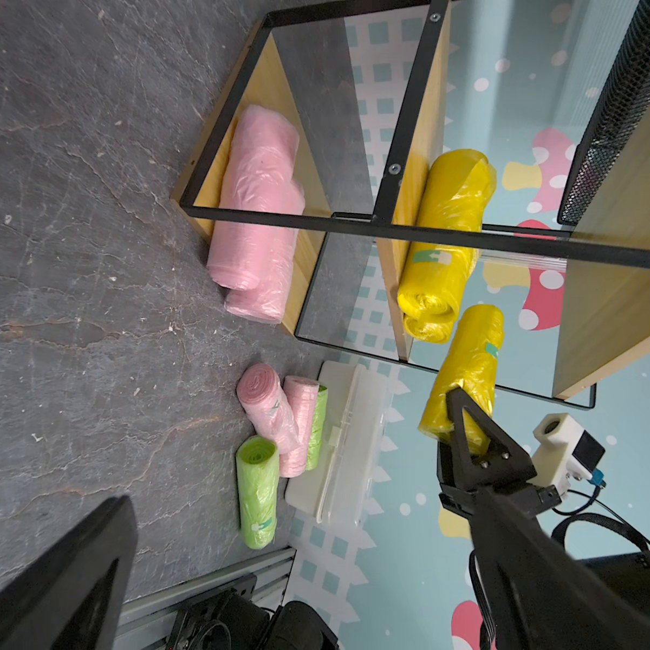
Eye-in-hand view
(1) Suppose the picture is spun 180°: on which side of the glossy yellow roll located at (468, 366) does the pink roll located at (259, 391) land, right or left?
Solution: right
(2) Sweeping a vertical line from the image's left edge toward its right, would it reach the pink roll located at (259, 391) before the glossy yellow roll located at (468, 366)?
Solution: yes
